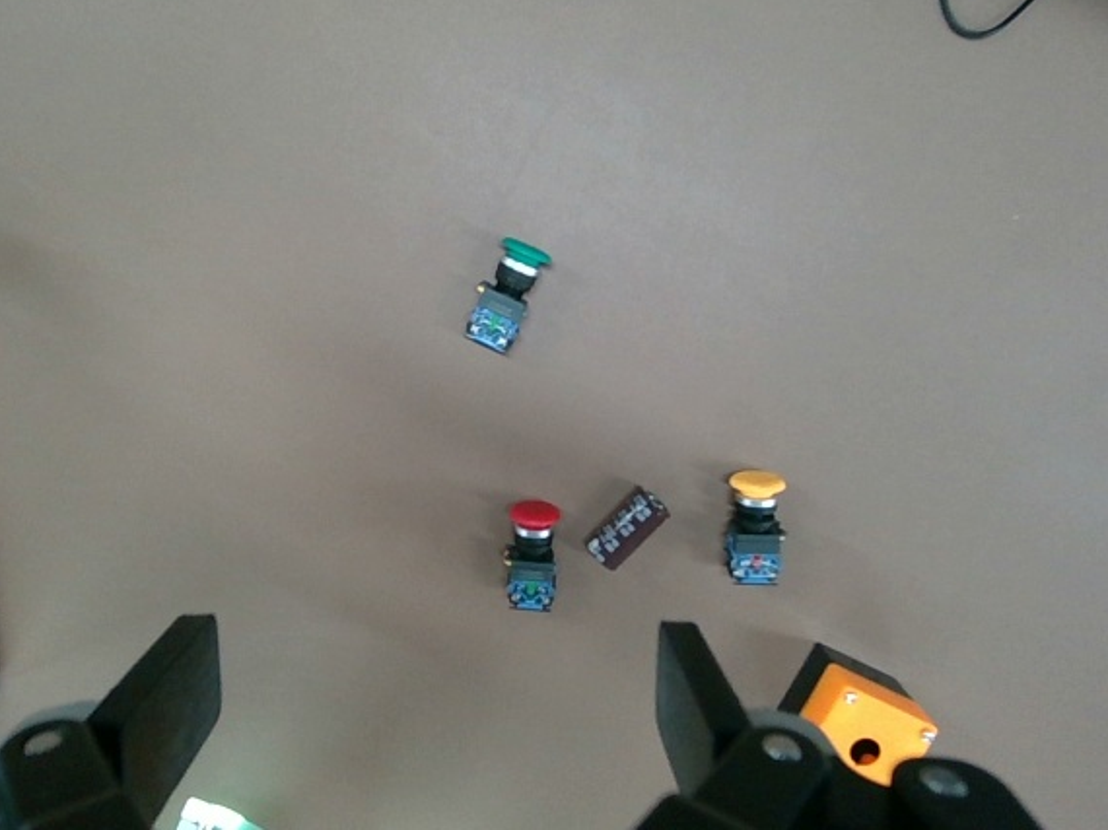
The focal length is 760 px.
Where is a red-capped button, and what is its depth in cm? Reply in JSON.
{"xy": [531, 514], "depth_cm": 56.1}
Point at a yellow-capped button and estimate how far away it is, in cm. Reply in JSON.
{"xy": [755, 484], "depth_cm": 54.1}
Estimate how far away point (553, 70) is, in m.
0.540
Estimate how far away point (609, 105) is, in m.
0.540
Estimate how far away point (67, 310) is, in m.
0.599
